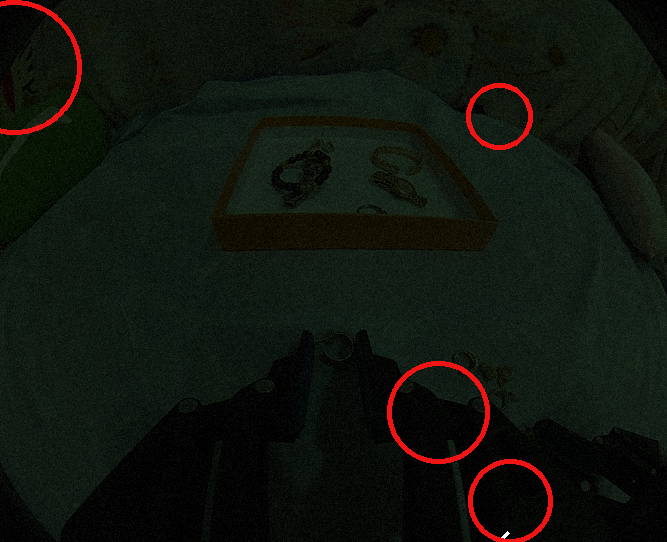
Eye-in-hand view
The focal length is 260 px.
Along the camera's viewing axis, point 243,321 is 5.3 inches out.
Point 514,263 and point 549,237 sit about 4.1 inches from each other.
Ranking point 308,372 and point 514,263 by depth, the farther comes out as point 514,263.
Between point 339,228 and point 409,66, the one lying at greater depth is point 409,66.
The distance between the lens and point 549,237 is 8.6 inches.
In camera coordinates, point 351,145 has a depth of 11.3 inches.
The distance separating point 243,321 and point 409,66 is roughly 18.6 inches.
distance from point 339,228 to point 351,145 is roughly 7.0 inches
